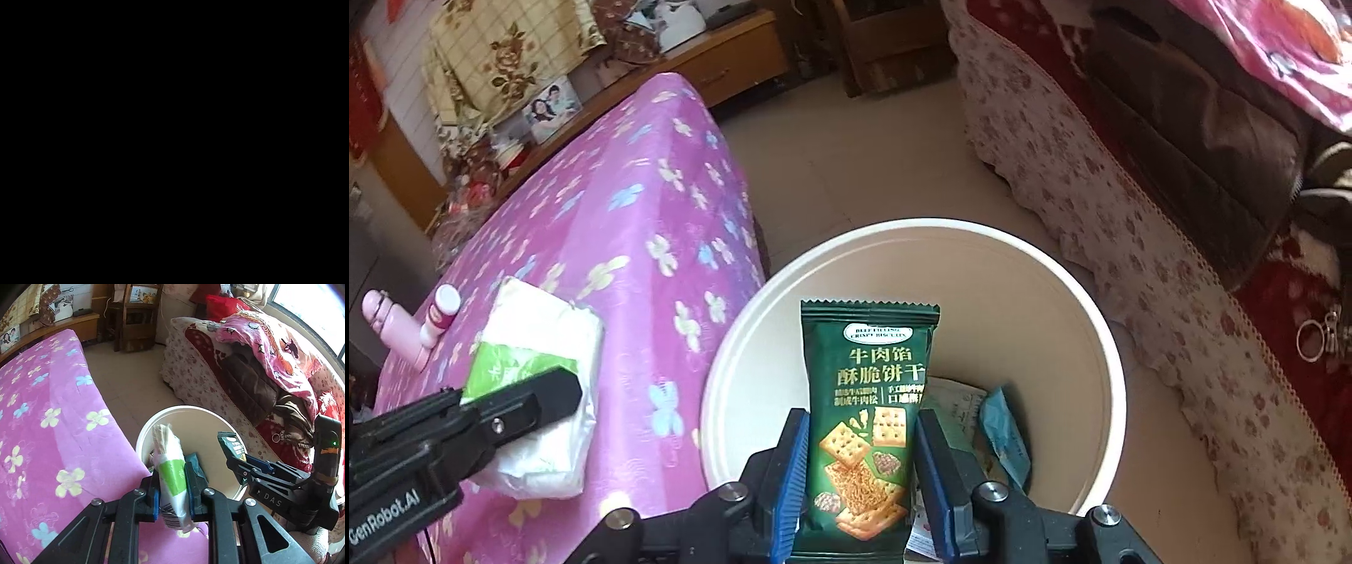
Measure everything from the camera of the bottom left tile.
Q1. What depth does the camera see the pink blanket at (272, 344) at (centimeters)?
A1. 39.7

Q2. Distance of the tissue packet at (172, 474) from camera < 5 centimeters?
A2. No

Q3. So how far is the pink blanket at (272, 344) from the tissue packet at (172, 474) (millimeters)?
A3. 654

